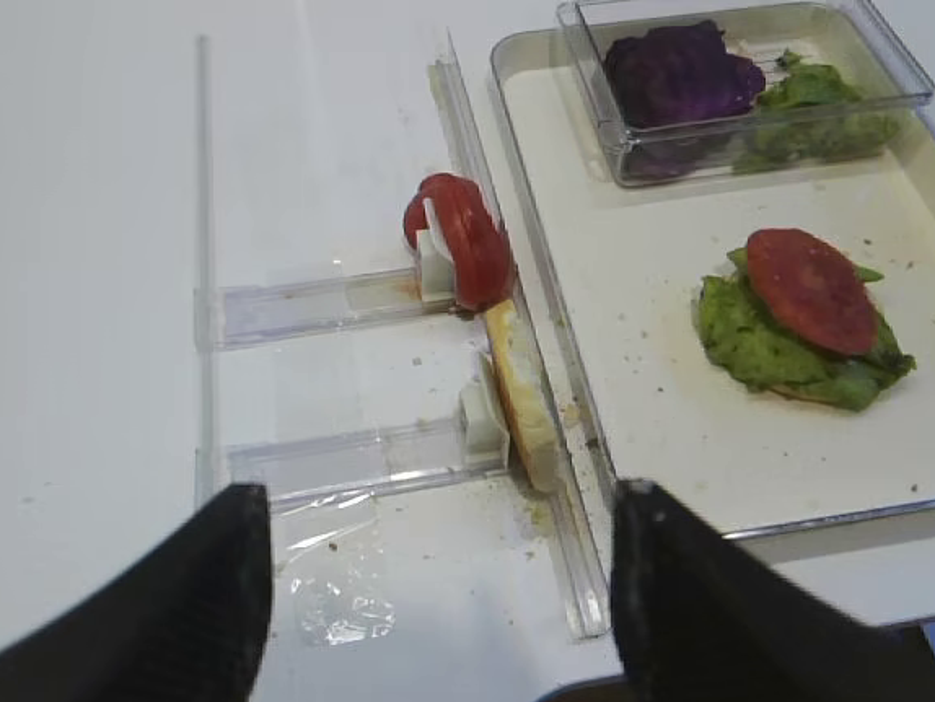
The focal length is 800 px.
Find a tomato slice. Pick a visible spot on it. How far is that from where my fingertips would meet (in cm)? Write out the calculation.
Where the fingertips would meet: at (443, 536), depth ≈ 12.1 cm
Tomato slice: at (805, 280), depth ≈ 41.0 cm
Ahead = object depth - fingertip depth = 41.0 - 12.1 = 28.9 cm
Right of the fingertips ≈ 18.7 cm
Down from the fingertips ≈ -6.4 cm
Straight-line distance = sqrt(ahead^2 + right^2 + down^2) = sqrt(28.9^2 + 18.7^2 + (-6.4)^2) = 35.0 cm
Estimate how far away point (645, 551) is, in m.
0.103
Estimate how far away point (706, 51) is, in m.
0.510
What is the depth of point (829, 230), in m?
0.479
